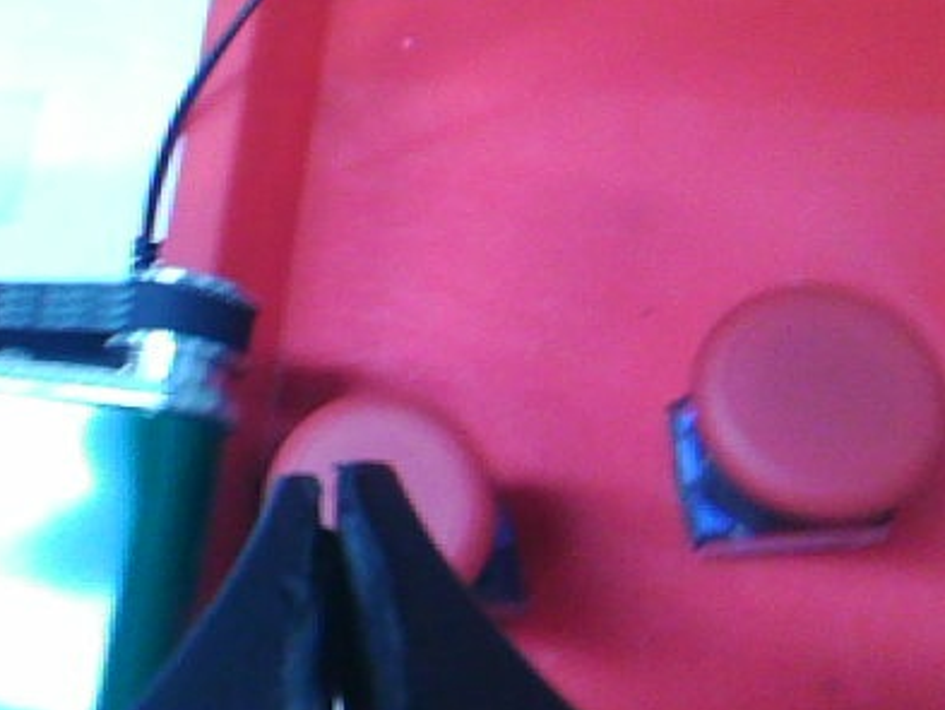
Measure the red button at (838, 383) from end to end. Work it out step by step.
Physical size ~ 3.7 cm
Edge pixels: (737, 485), (902, 320)
Size in the image = sqrt((902 - 737)**2 + (485 - 320)**2) = 233 px
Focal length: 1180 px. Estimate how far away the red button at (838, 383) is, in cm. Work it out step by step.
Distance = focal length * physical size / size in the image = 1180 * 3.7 / 233 = 18.7 cm
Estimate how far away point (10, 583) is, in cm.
20.4
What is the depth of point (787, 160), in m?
0.28
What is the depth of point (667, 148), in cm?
28.8
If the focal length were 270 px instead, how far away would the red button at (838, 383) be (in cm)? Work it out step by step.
Distance = focal length * physical size / size in the image = 270 * 3.7 / 233 = 4.3 cm
